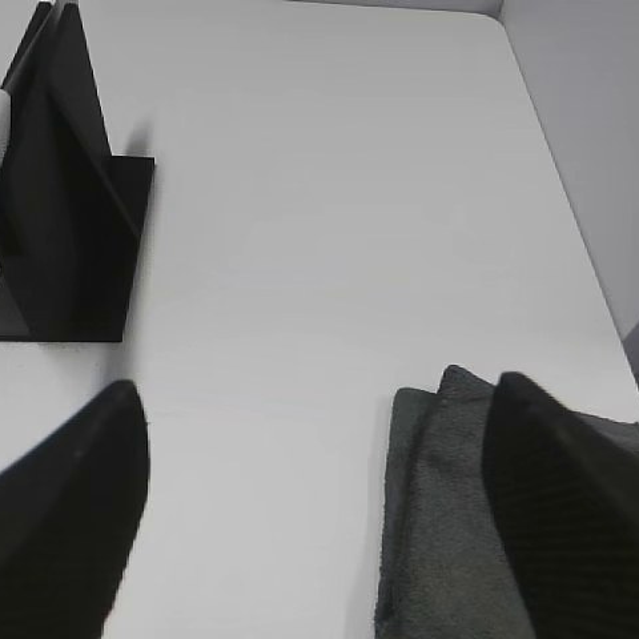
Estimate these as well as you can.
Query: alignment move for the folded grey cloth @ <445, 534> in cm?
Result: right by 6.1 cm and down by 16.1 cm
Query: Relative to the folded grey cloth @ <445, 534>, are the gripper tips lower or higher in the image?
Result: higher
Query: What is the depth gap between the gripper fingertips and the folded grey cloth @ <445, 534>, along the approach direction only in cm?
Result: 13.7 cm
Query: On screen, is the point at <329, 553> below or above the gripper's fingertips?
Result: below
